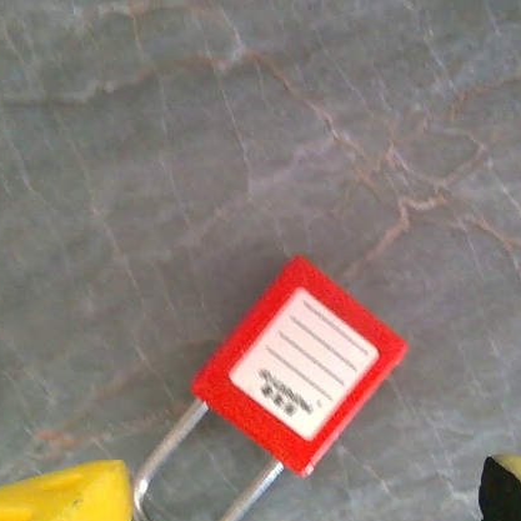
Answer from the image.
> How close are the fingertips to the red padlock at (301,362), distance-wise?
37 mm
